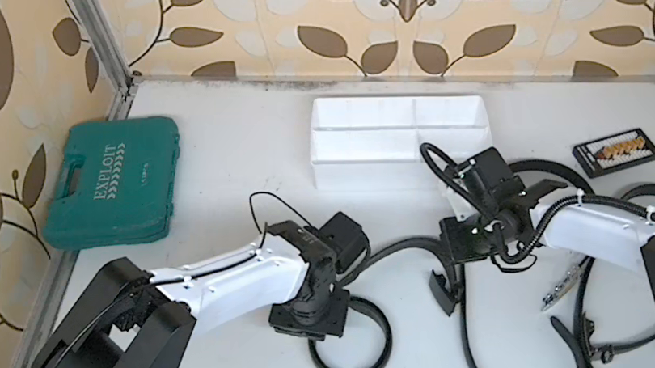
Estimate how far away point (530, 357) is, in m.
0.876
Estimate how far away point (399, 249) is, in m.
0.977
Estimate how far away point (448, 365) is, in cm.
86.8
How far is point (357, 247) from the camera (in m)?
0.757
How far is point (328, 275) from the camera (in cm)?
67.7
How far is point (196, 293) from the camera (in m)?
0.502
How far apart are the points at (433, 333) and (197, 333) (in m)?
0.472
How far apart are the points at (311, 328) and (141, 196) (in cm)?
40.6
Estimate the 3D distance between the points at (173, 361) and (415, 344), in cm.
49.0
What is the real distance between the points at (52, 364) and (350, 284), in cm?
50.3
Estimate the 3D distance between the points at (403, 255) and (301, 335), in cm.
23.8
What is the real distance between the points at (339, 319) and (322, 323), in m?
0.023
